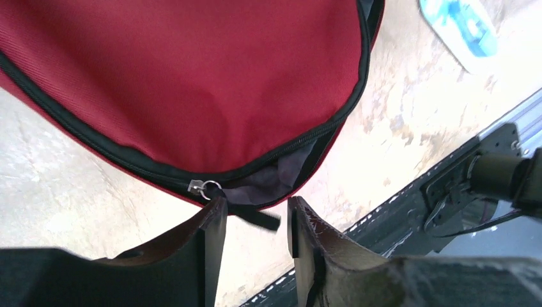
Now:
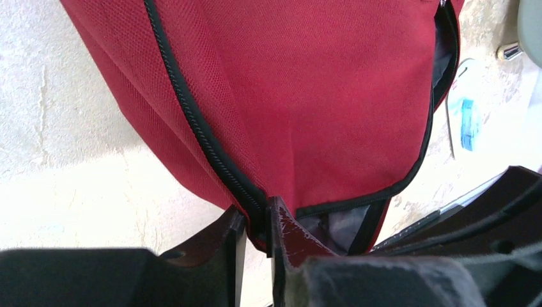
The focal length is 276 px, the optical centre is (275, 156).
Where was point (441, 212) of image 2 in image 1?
[481, 137]
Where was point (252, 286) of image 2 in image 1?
[262, 252]
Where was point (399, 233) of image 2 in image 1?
[426, 173]
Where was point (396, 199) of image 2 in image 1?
[404, 136]
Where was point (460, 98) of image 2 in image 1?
[442, 4]
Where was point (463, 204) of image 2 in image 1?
[517, 121]
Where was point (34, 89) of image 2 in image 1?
[17, 130]
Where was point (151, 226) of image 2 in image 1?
[142, 213]
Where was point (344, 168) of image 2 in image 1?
[281, 114]
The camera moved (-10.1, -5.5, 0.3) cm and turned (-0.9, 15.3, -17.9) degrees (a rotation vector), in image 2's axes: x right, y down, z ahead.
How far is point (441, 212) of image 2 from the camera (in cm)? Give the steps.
Same point in image 1: (481, 137)
Lens distortion: small
With the camera's turn undone = (481, 137) rotated by (0.9, -15.3, 17.9) degrees = (381, 181)
Shift in x = 381 - 441 = -60 px
Pixels from centre = 381 - 275 = 106 px
Depth = (focal length * move right - pixels from centre * move ahead) / shift = (276 * (-10.1) - 106 * 0.3) / (-60) = (-2787.6 - 31.8) / (-60) = -2819.4 / (-60) = 47.0 cm
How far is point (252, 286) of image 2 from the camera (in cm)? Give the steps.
Same point in image 1: (262, 252)
Lens distortion: small
With the camera's turn undone = (262, 252) rotated by (0.9, -15.3, 17.9) degrees = (156, 232)
Shift in x = 156 - 252 = -96 px
Pixels from centre = 156 - 275 = -119 px
Depth = (focal length * move right - pixels from centre * move ahead) / shift = (276 * (-10.1) - (-119) * 0.3) / (-96) = (-2787.6 - (-35.7)) / (-96) = -2751.9 / (-96) = 28.7 cm
